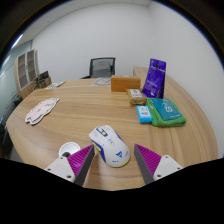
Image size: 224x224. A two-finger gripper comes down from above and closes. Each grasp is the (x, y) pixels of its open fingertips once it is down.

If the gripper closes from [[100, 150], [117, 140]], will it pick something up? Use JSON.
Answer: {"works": false, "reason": "too_narrow"}

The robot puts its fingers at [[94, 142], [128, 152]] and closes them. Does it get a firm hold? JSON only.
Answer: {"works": false, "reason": "too_narrow"}

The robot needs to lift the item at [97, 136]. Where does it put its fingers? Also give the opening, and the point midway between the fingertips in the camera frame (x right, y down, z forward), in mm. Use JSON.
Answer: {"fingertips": [[94, 154], [123, 138]], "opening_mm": 83, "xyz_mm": [-6, 82, 198]}

